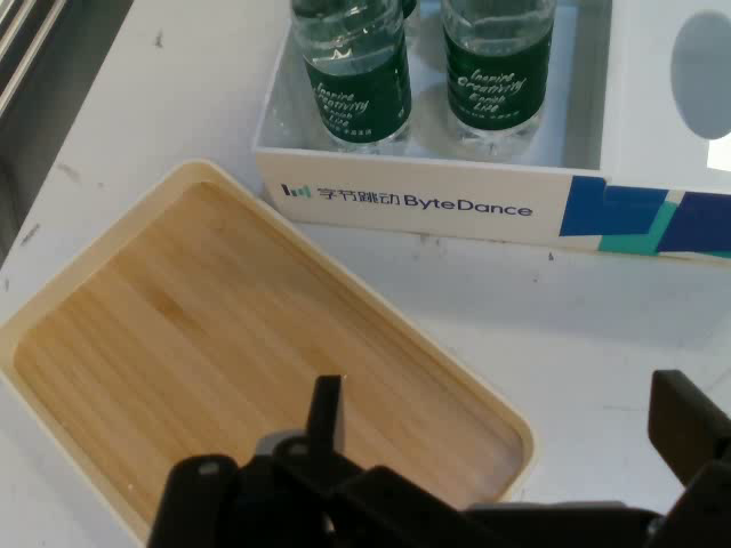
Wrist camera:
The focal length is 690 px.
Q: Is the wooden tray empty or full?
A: The wooden tray is empty.
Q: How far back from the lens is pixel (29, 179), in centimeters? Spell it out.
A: seventy-nine centimetres
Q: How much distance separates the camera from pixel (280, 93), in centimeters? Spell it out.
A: forty-two centimetres
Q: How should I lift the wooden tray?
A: Grip it by its raised rim and keep it level as you lift.
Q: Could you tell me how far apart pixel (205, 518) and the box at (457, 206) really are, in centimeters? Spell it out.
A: thirty-two centimetres
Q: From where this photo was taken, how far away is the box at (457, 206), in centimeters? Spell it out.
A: forty-one centimetres
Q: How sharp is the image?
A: Slightly soft and grainy
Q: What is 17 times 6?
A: 102
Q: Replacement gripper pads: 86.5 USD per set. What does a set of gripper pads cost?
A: A set of gripper pads costs 86.5 USD.
